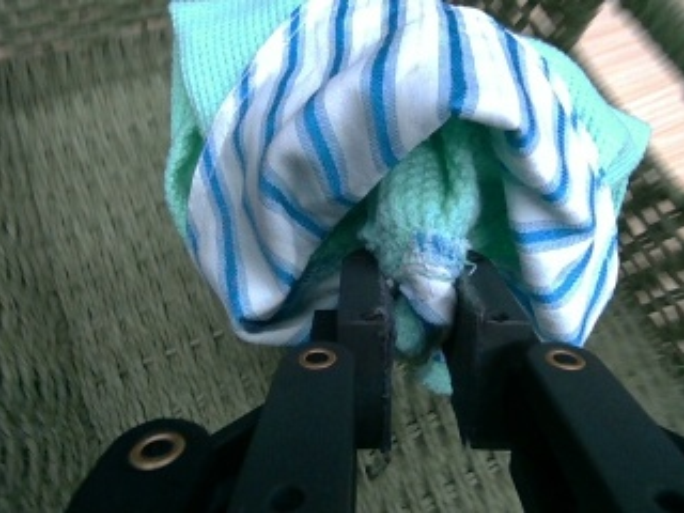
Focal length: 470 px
- Of the spot at pixel (573, 187) and the spot at pixel (82, 441), is the latter farther from the camera? Answer yes or no.
= yes
- Of the spot at pixel (477, 163) and the spot at pixel (127, 152), is the latter farther from the camera? Answer yes or no.
= yes
- Of the spot at pixel (319, 392) and the spot at pixel (475, 285), is the latter farther from the camera? Answer yes or no.
= yes
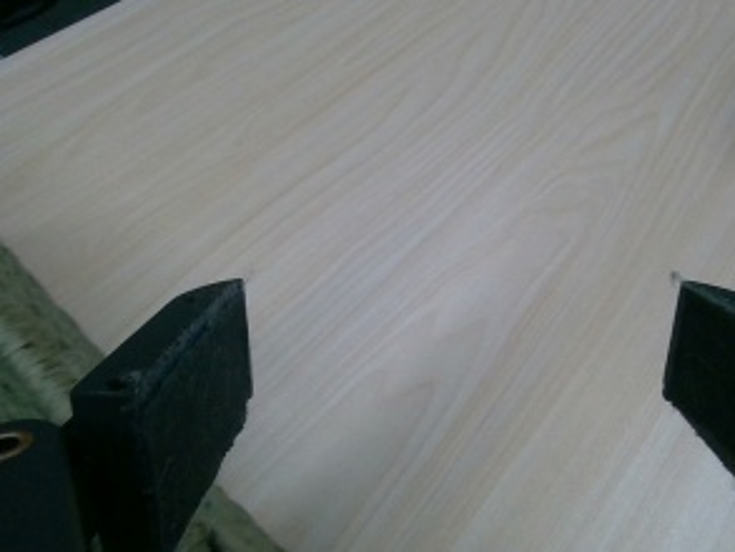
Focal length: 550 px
- Of the spot at pixel (683, 382) and the spot at pixel (96, 146), is the latter farther from the camera? Answer yes or no.
= yes
- Of the spot at pixel (334, 284) and the spot at pixel (31, 156), is the latter farther from the camera? Answer yes or no.
= yes
- Of the spot at pixel (733, 284) and the spot at pixel (209, 337), is the latter farther from the camera? Answer yes or no.
= no
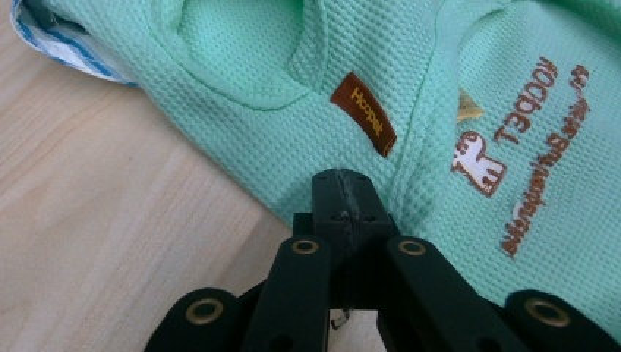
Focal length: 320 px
- Of the spot at pixel (226, 153) and the spot at pixel (511, 71), is the latter farther from the camera? Answer yes or no.
= yes
- Of the spot at pixel (555, 41) and the spot at pixel (416, 211), is the latter farther from the camera? Answer yes or no.
= no
- Of the spot at pixel (257, 244) and the spot at pixel (306, 247), is the latter farther from the camera? Answer yes or no.
= no
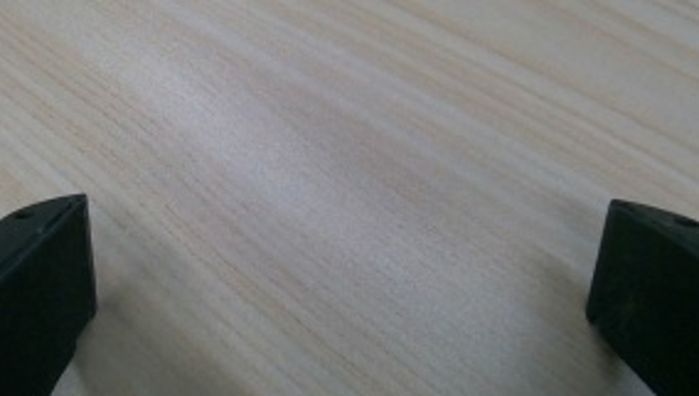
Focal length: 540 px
- Of the spot at pixel (163, 357) and the spot at pixel (252, 18), is the latter farther from the camera? Answer yes or no.
= yes
- Of the spot at pixel (60, 205) and the spot at pixel (178, 360), is the latter farther from the camera? Answer yes or no.
= yes
